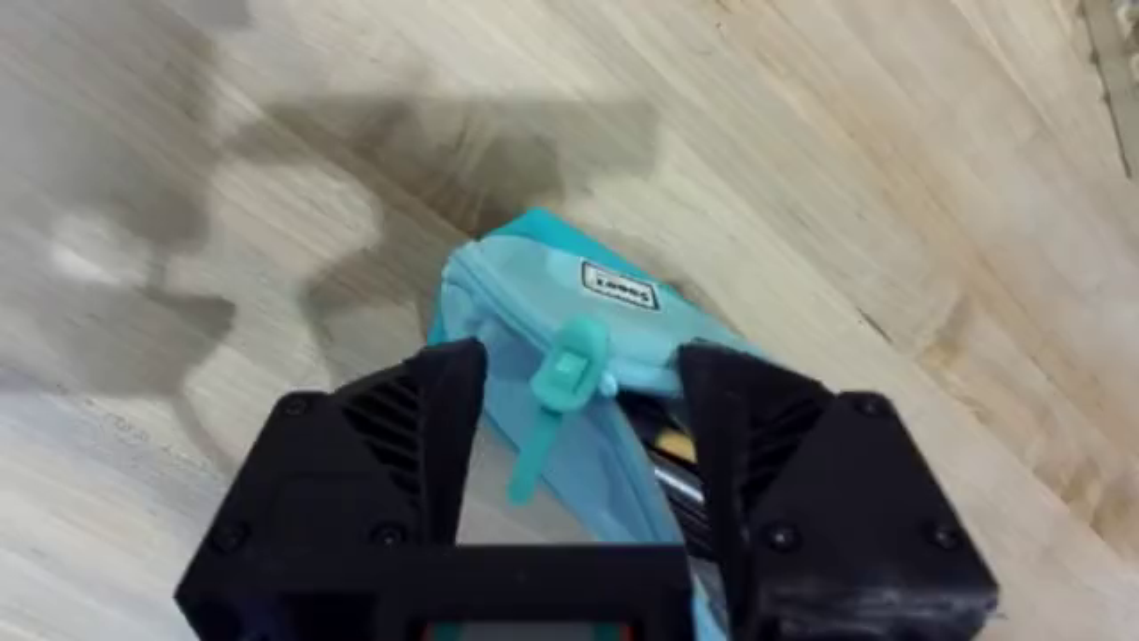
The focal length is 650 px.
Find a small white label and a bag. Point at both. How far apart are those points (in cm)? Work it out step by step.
Small white label: pixel (602, 282), depth ≈ 24.5 cm
Bag: pixel (579, 323), depth ≈ 20.8 cm
Gap in the image plane ≈ 1.7 cm
Depth gap = 24.5 − 20.8 = 3.7 cm
Straight-line distance = √(gap in the image plane² + depth gap²) = √(1.7² + 3.7²) = 4.1 cm
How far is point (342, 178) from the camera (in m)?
0.253
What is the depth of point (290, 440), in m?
0.135
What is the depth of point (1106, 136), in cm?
34.7
